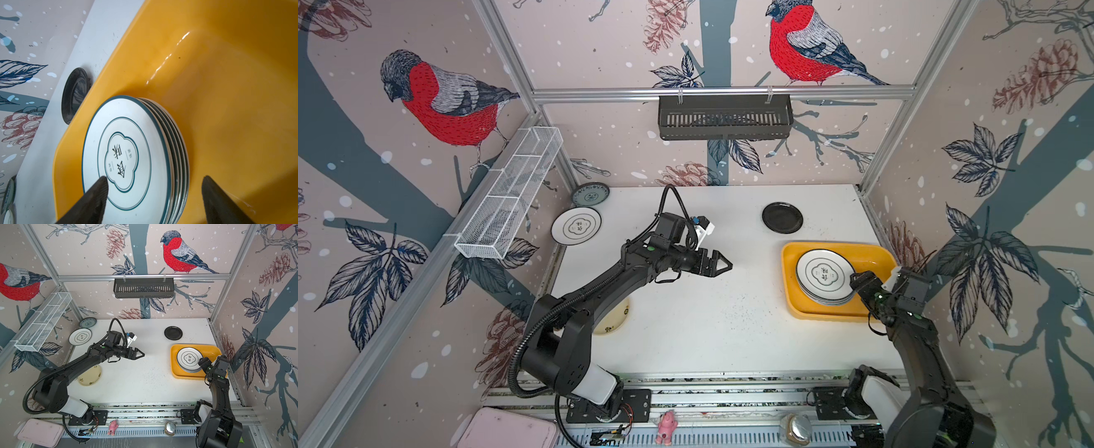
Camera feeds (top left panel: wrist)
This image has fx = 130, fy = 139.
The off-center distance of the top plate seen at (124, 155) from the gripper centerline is 0.042 metres left.
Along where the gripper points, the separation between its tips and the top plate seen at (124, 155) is 0.071 metres.
